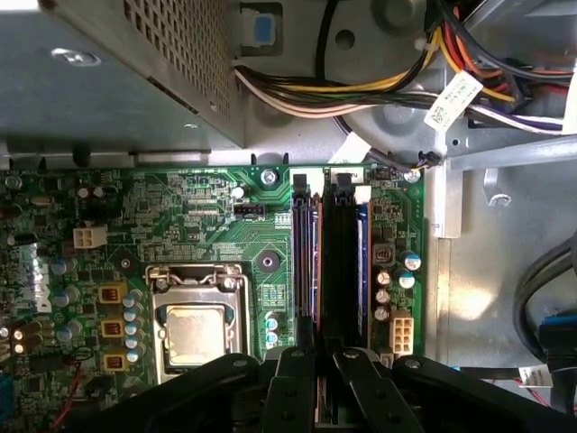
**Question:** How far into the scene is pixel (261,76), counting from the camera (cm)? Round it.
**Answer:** 16 centimeters

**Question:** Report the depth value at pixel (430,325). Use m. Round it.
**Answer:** 0.20 meters

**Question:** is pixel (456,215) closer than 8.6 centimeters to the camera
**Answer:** no

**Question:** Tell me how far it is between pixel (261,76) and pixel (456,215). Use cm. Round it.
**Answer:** 12 centimeters

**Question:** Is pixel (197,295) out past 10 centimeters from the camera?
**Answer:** yes

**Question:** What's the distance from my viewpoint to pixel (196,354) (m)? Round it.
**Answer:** 0.19 meters

